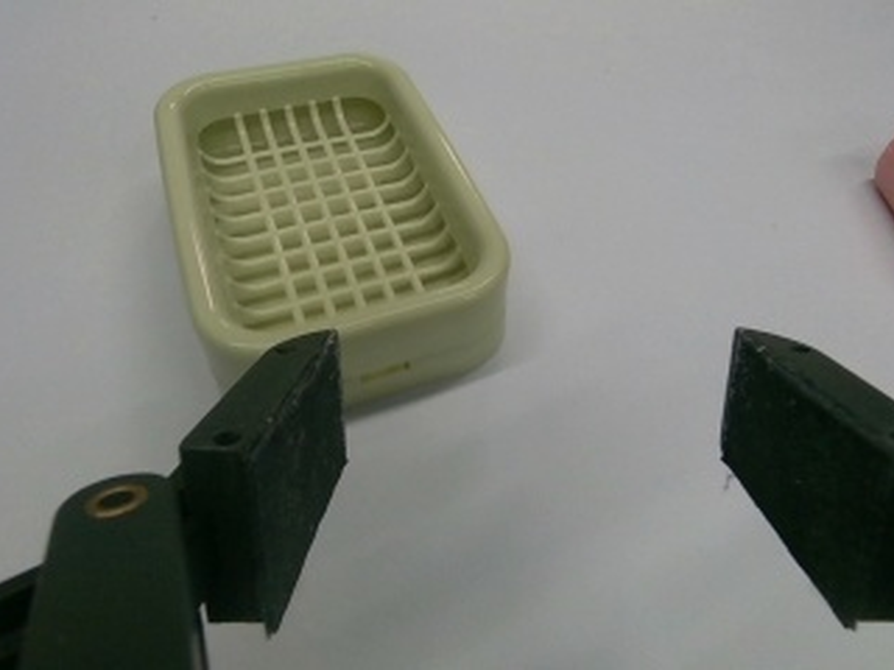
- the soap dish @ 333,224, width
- 8.4 centimetres
